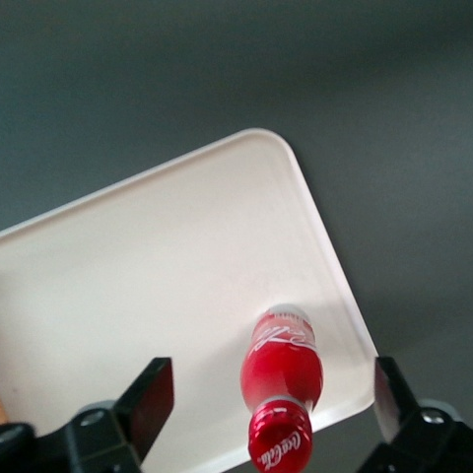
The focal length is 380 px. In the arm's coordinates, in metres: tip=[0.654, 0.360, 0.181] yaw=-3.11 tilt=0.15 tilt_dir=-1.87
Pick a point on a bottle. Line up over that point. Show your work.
Bottle: at (281, 371)
Spot straight below the gripper: (273, 299)
Gap right in the image ≈ 0.004 m
Gap up in the image ≈ -0.022 m
Image right, in the arm's axes = (cos(yaw), sin(yaw)) = (cos(-3.11), sin(-3.11)) = (-1.000, -0.032)
Image up, in the arm's axes = (-sin(yaw), cos(yaw)) = (0.032, -1.000)
Move = gap right × image right + gap up × image up = 0.004 × (-1.000, -0.032) + (-0.022) × (0.032, -1.000) = (-0.005, 0.022) m
New position = tip + move = (0.654, 0.360) + (-0.005, 0.022) = (0.649, 0.382) m
Length of the move = √((-0.005)² + 0.022²) = 0.023 m
Lined up before the move (within 0.02 m)? 0.023 ≥ 0.02, so no
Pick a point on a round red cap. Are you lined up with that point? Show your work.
Round red cap: at (281, 433)
Spot straight below the gripper: (273, 299)
Gap right in the image ≈ 0.004 m
Gap up in the image ≈ -0.035 m
Image right, in the arm's axes = (cos(yaw), sin(yaw)) = (cos(-3.11), sin(-3.11)) = (-1.000, -0.032)
Image up, in the arm's axes = (-sin(yaw), cos(yaw)) = (0.032, -1.000)
Move = gap right × image right + gap up × image up = 0.004 × (-1.000, -0.032) + (-0.035) × (0.032, -1.000) = (-0.005, 0.035) m
New position = tip + move = (0.654, 0.360) + (-0.005, 0.035) = (0.649, 0.395) m
Length of the move = √((-0.005)² + 0.035²) = 0.035 m
Lined up (within 0.02 m)? 0.035 ≥ 0.02, so no
